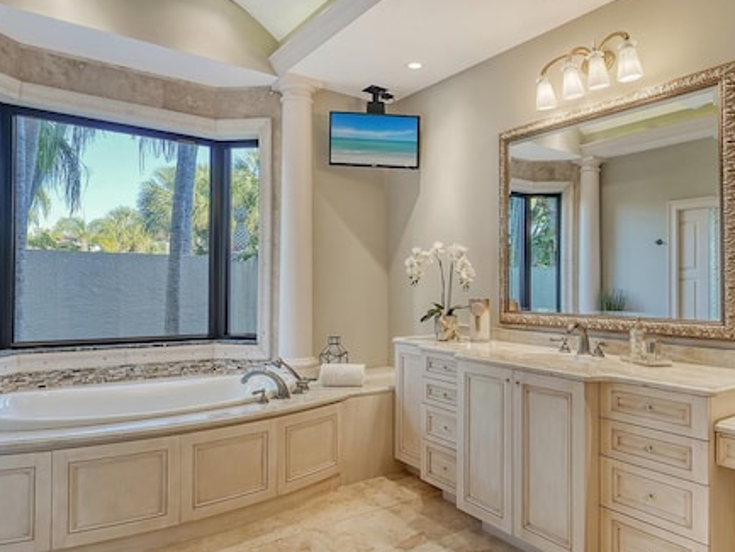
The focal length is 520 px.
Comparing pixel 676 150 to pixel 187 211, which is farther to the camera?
pixel 187 211

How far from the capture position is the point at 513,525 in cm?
232

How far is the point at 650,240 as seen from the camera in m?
2.40

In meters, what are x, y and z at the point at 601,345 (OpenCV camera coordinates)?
(1.21, 0.36, 2.54)

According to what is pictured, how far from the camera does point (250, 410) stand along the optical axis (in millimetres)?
2961

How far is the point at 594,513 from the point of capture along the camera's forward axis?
2.04 m

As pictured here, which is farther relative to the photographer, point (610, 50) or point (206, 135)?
point (206, 135)

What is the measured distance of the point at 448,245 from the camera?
146 inches

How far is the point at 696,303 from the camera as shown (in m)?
2.20

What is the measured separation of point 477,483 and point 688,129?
1.98 m

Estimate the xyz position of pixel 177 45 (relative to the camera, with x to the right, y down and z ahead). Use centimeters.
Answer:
(-117, -145, 345)

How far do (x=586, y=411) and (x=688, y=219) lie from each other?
103cm

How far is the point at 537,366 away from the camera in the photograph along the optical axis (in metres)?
2.26

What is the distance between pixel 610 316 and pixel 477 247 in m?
1.10

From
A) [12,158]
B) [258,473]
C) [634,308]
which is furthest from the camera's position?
[12,158]

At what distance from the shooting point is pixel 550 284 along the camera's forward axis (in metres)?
2.93

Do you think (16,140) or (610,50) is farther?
(16,140)

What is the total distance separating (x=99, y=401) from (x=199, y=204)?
1602 millimetres

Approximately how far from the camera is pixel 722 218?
209 centimetres

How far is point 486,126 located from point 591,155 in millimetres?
873

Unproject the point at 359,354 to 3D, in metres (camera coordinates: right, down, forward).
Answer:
(-0.05, 0.64, 4.24)

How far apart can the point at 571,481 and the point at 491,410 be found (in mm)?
511

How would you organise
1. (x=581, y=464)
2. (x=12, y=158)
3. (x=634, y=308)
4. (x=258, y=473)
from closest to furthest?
1. (x=581, y=464)
2. (x=634, y=308)
3. (x=258, y=473)
4. (x=12, y=158)
